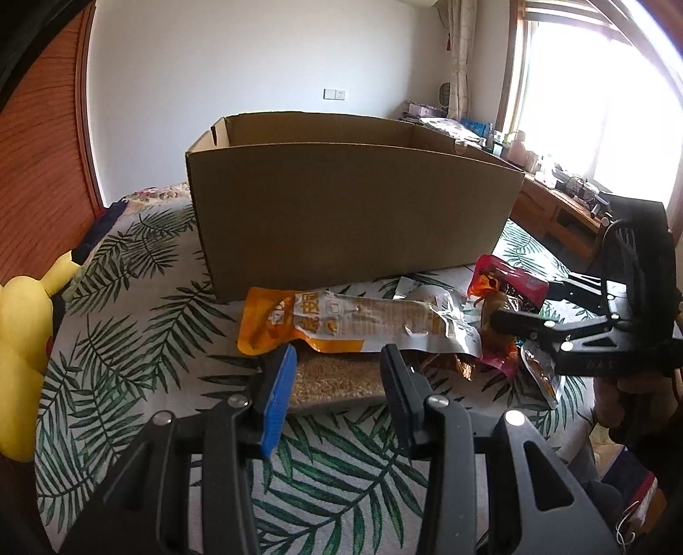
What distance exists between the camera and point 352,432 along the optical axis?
0.135 metres

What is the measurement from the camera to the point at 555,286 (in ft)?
0.593

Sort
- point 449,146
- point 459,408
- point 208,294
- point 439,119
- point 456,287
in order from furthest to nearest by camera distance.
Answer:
1. point 439,119
2. point 449,146
3. point 456,287
4. point 208,294
5. point 459,408

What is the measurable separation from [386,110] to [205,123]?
1449mm

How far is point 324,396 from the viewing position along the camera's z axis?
0.442ft

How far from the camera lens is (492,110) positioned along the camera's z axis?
4.569ft

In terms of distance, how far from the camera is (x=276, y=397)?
0.081 m

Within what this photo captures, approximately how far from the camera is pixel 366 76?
1.588 meters

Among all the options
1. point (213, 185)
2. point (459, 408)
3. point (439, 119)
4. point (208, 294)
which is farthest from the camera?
point (439, 119)

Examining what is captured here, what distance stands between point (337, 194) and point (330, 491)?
0.584 feet

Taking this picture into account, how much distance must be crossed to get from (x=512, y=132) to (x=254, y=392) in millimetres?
2154

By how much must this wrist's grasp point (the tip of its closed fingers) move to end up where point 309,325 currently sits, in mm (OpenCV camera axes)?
(-17, -10, 23)

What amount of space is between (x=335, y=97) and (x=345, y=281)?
2021 mm

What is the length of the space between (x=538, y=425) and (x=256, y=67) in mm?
2126

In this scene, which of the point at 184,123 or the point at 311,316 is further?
the point at 184,123

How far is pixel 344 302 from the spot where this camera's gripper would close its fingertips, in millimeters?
42

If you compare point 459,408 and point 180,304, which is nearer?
point 459,408

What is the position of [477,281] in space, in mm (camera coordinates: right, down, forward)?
(130, -2, 223)

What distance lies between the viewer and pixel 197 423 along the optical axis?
66 millimetres

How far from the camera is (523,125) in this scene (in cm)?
130.0

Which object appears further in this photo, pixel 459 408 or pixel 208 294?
pixel 208 294

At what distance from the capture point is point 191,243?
257 millimetres

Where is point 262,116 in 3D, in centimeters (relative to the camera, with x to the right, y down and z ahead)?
(-10.5, -22.8, 29.5)

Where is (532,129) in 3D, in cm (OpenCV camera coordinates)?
(137.7, -109.8, 124.8)

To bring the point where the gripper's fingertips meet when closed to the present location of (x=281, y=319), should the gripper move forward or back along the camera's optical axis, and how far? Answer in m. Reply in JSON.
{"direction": "forward", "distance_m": 0.022}

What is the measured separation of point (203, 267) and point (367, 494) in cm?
23.2

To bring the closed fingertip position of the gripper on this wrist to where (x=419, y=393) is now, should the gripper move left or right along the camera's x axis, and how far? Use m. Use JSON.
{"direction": "right", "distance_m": 0.028}
